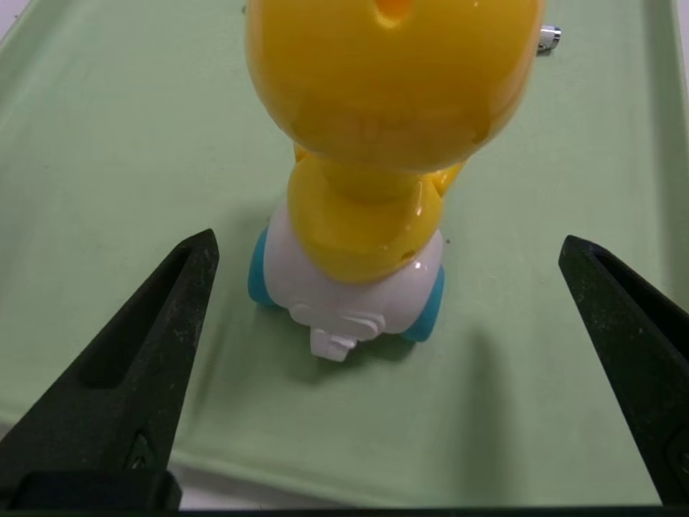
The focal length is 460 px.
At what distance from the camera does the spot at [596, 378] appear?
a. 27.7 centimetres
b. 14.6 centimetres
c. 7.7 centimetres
b
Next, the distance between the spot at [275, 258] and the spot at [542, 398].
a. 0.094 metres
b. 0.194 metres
a
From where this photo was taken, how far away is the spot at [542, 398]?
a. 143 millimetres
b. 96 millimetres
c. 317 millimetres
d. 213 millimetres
a
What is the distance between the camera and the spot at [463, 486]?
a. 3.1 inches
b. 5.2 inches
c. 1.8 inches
b
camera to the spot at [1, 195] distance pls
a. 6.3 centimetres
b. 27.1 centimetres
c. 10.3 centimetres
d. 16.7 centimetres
d
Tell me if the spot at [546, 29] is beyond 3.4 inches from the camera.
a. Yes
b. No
a
